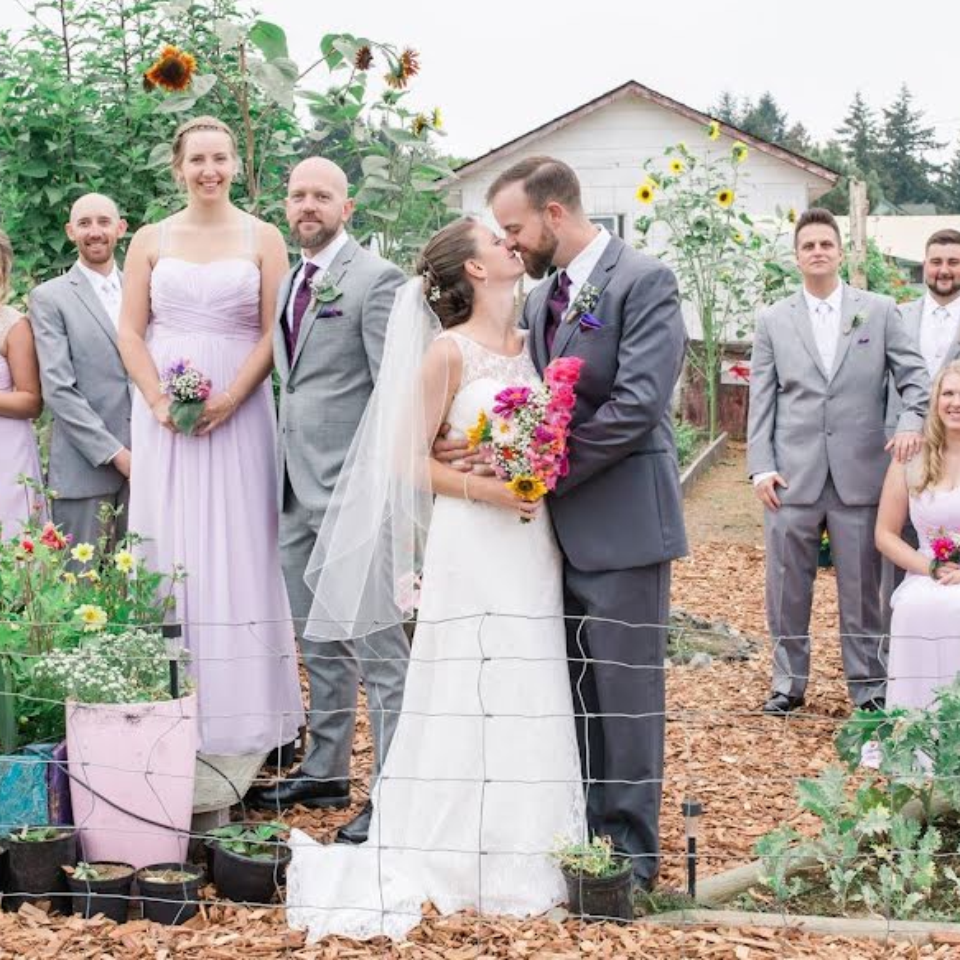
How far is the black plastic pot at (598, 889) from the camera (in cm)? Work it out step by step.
Edges: (567, 892), (634, 892)
Actual span: about 16.8 cm
Span in the image = 634 - 567 = 67 px
Focal length: about 1460 px
Distance = focal length * actual span / span in the image = 1460 * 16.8 / 67 = 366.1 cm
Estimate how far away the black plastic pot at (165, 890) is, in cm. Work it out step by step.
Edges: (135, 883), (203, 883)
Actual span: about 17.3 cm
Span in the image = 203 - 135 = 68 px
Distance = focal length * actual span / span in the image = 1460 * 17.3 / 68 = 371.4 cm
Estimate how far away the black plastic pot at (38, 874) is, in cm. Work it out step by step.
Edges: (52, 826), (52, 909)
Actual span: about 21.2 cm
Span in the image = 909 - 826 = 83 px
Distance = focal length * actual span / span in the image = 1460 * 21.2 / 83 = 372.9 cm
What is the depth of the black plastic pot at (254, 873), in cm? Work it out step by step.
Edges: (211, 873), (285, 873)
Actual span: about 19.6 cm
Span in the image = 285 - 211 = 74 px
Distance = focal length * actual span / span in the image = 1460 * 19.6 / 74 = 386.7 cm
